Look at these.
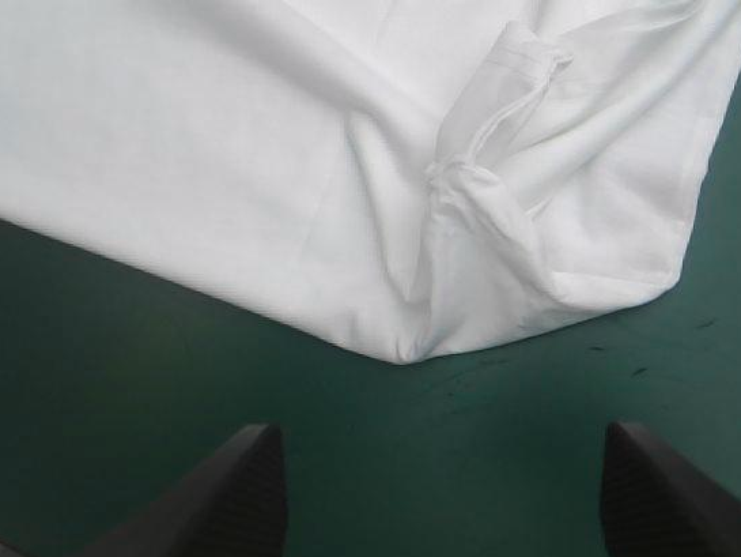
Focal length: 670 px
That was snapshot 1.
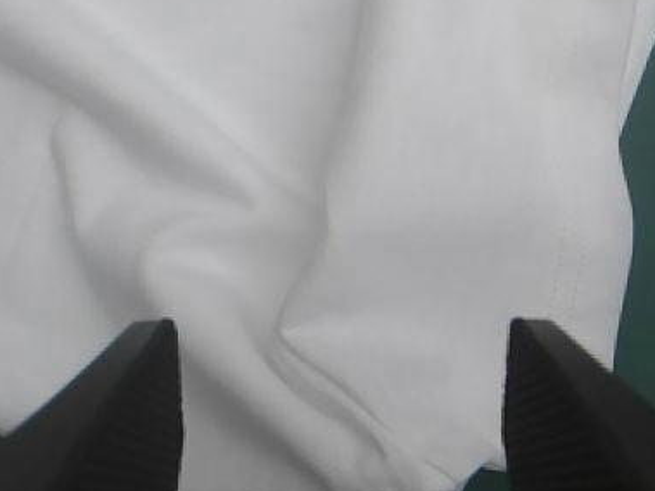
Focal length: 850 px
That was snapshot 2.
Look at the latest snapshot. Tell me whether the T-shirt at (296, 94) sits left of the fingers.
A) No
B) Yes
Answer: B
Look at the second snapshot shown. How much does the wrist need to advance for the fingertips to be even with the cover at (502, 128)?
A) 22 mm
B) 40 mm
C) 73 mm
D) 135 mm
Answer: D
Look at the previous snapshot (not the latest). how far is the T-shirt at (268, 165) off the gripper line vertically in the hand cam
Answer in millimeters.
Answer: 18 mm up.
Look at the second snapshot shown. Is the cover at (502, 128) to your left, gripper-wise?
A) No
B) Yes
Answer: A
